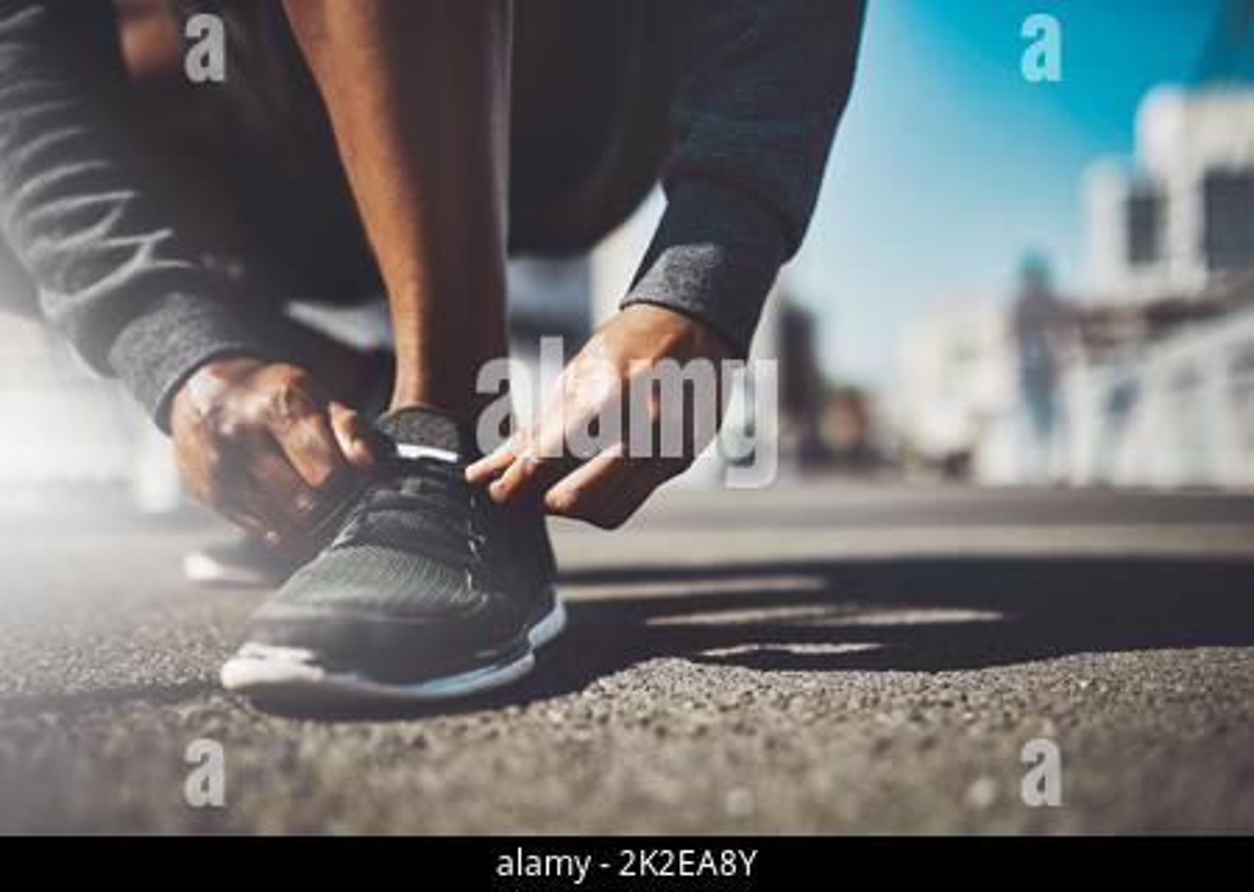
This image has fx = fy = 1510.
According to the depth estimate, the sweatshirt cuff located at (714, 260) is 749 millimeters from the camera.
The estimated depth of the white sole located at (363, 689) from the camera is 641 millimeters.
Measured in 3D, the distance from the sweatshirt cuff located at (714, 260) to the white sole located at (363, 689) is 273 millimeters.
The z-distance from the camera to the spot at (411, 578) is 680 millimeters.
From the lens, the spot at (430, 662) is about 660 millimeters away.
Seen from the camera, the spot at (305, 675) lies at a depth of 636 millimeters.
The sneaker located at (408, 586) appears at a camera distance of 672 millimeters.
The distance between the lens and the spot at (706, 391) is 731 millimeters.
